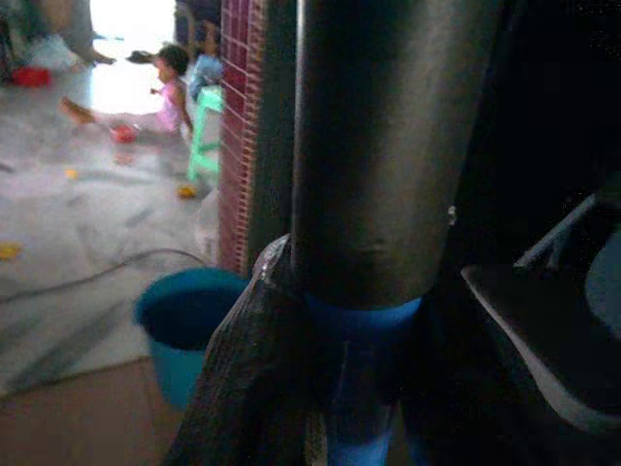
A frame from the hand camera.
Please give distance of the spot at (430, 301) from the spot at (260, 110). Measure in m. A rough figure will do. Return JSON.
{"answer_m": 0.84}
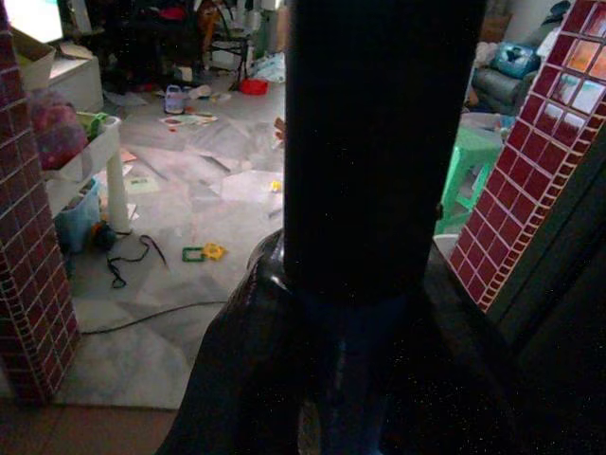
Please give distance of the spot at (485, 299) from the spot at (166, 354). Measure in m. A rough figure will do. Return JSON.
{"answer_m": 0.78}
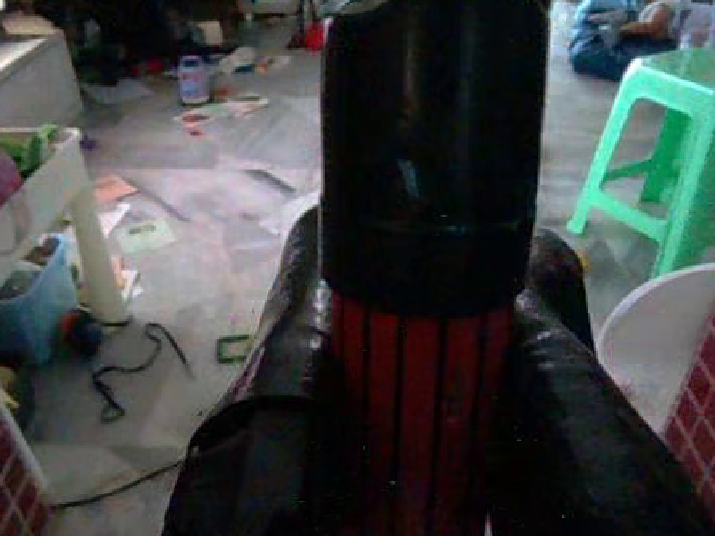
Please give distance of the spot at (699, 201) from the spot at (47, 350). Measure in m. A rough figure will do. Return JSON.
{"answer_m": 1.31}
